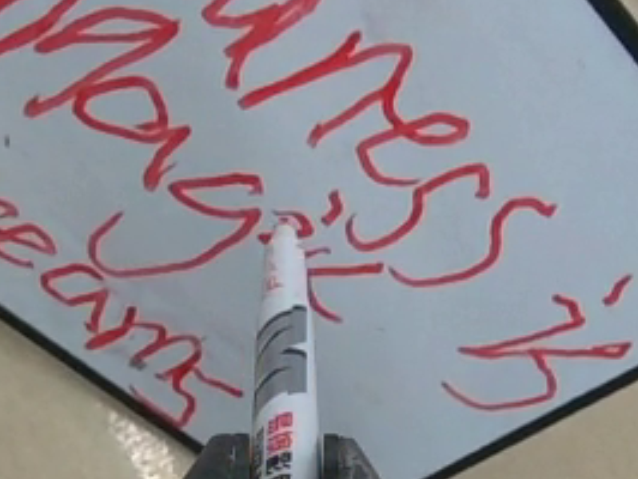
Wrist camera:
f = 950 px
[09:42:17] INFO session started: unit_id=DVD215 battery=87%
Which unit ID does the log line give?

The unit ID in the log is DVD215.

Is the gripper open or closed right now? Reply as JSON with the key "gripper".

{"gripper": "closed"}

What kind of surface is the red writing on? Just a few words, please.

A whiteboard with a dark edge

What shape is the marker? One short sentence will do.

The marker is a long cylinder that tapers toward its tip.

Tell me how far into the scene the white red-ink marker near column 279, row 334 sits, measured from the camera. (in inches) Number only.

6.1

